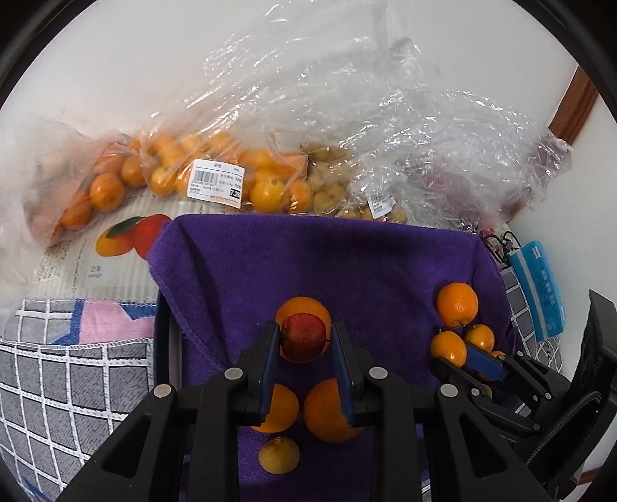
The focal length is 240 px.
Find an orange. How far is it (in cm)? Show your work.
Position in the image: (305, 307)
Endpoints: (278, 310), (328, 313)
Size in the image = √((328 − 278)² + (313 − 310)²) = 50 px
True size ≈ 2.9 cm
Depth = focal length × true size / size in the image = 240 × 2.9 / 50 = 13.9 cm
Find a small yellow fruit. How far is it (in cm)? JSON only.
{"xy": [278, 455], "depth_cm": 10.2}
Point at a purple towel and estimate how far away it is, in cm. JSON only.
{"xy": [309, 263], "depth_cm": 18.8}
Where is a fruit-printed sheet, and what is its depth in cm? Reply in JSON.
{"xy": [104, 251], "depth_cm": 15.4}
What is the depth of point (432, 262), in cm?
22.3
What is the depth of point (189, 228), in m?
0.151
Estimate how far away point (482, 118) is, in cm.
13.3
